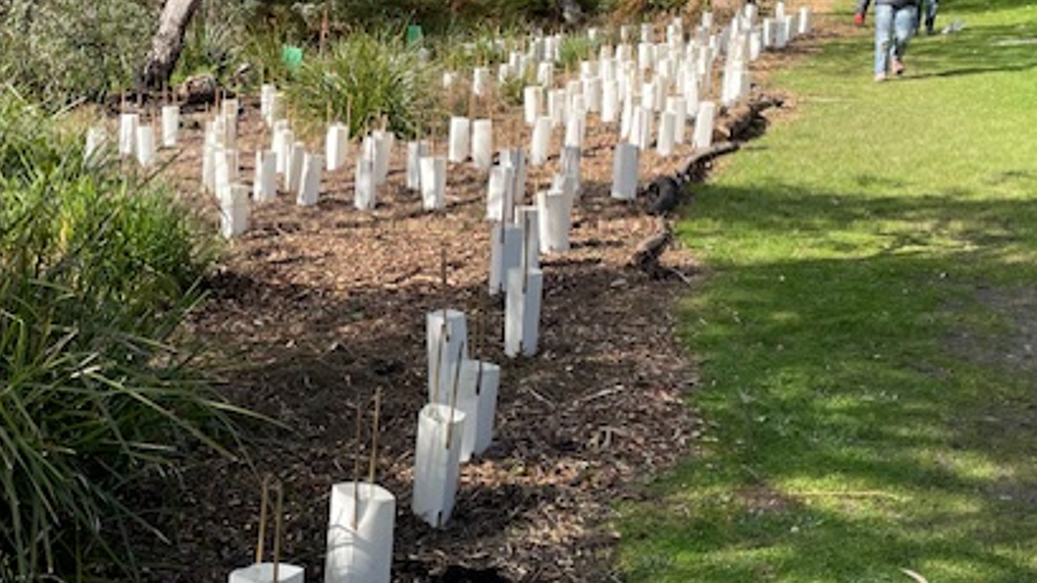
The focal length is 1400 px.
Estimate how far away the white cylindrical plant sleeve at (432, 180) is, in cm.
766.4
